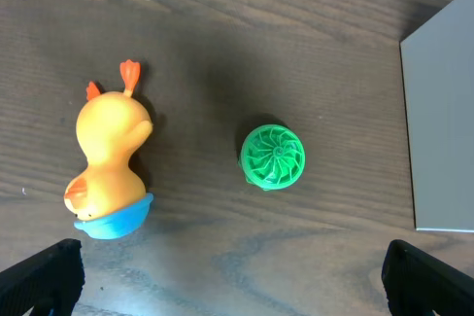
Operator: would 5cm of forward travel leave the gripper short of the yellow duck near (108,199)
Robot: Yes.
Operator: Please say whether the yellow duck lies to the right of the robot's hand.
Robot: No.
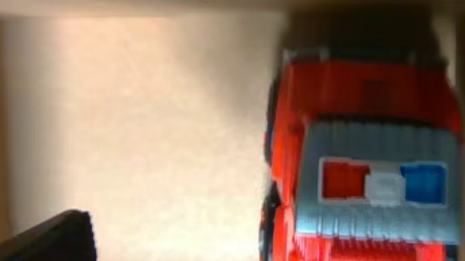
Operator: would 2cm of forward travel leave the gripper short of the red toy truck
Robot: No.
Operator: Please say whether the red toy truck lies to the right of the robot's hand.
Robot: Yes.
